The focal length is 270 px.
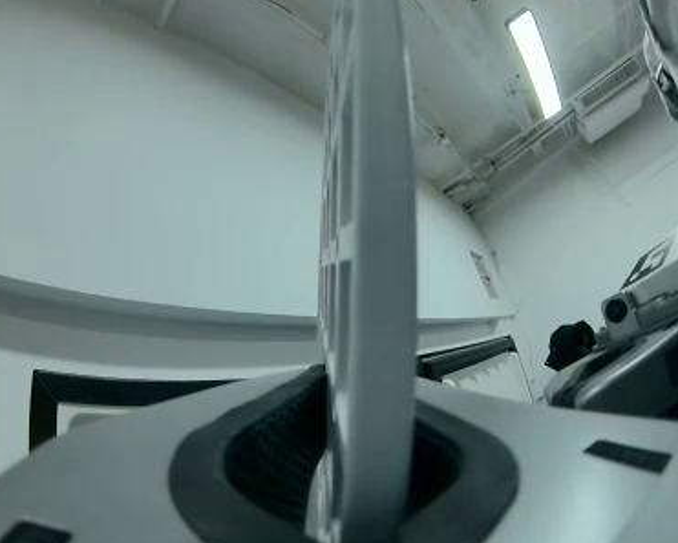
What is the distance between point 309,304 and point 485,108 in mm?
2767

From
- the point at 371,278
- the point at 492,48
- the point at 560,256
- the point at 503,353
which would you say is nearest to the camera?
the point at 371,278

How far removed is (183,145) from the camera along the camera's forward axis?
3.141ft

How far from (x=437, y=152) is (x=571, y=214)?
193.8 centimetres

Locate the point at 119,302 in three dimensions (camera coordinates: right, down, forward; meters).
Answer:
(-0.612, 0.105, 0.657)

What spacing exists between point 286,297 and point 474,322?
1883 millimetres

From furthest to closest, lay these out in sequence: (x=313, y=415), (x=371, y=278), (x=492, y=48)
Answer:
(x=492, y=48)
(x=313, y=415)
(x=371, y=278)

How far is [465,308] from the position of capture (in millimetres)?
2123

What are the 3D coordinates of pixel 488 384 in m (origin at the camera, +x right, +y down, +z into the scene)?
(0.268, 0.210, 0.460)

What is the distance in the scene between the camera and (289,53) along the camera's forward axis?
148.4 cm

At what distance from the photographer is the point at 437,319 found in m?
1.757

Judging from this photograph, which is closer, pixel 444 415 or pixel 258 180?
pixel 444 415

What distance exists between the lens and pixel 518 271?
321.1cm

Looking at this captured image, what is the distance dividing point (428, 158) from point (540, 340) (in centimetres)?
251.8

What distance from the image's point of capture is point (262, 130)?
134.6 centimetres

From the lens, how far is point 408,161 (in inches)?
2.45

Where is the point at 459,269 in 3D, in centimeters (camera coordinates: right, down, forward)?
(108.7, 0.1, 240.0)

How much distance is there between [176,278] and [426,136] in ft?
7.994

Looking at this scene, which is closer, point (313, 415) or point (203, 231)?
point (313, 415)

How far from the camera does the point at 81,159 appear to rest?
641 mm

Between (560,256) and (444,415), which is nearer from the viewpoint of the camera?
(444,415)

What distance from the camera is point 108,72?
2.557 feet

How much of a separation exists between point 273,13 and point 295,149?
35.34 inches
